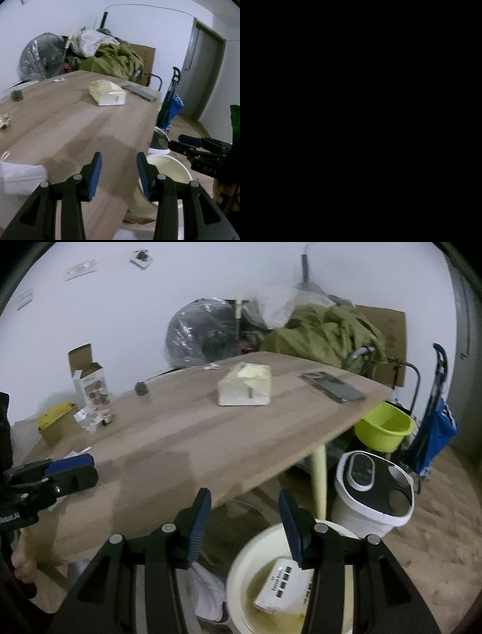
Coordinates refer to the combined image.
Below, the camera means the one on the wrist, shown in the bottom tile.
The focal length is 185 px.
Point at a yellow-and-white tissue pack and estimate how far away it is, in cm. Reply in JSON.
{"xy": [246, 387], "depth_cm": 32.4}
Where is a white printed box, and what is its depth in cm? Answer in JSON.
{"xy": [283, 583], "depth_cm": 28.6}
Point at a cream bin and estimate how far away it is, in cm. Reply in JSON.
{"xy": [238, 568], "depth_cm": 23.4}
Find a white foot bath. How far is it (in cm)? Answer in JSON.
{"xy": [370, 492], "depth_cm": 59.4}
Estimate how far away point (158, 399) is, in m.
0.45
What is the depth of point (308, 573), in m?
0.30
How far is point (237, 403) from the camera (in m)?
0.35
